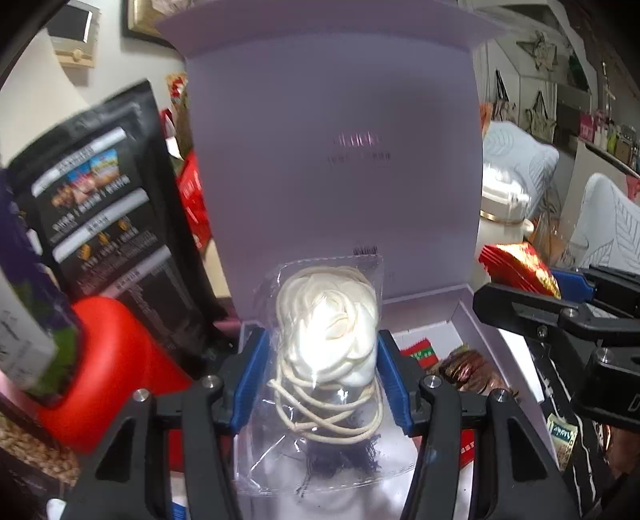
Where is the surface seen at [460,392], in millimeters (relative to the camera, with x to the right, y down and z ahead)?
(48, 42, 66)

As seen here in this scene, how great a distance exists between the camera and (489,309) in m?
0.087

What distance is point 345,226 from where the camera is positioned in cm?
17.1

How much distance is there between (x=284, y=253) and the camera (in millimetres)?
176

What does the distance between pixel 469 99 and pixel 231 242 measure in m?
0.215

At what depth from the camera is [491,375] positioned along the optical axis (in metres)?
0.129

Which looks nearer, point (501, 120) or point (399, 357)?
point (399, 357)

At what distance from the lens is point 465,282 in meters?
0.209

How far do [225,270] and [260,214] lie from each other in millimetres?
52

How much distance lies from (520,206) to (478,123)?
0.088m

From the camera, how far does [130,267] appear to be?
139mm

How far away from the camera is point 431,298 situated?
8.31 inches

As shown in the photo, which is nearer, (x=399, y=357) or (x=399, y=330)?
(x=399, y=357)

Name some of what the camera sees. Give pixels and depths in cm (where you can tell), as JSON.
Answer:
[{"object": "rose pouch", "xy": [328, 332], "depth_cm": 9.5}, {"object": "box", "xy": [469, 317]}]

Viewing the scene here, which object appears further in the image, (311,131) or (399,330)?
(399,330)

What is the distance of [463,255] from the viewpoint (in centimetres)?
19.3

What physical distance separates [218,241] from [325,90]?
0.128 metres

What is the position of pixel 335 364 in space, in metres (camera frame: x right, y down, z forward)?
(0.006, 0.035, 0.087)
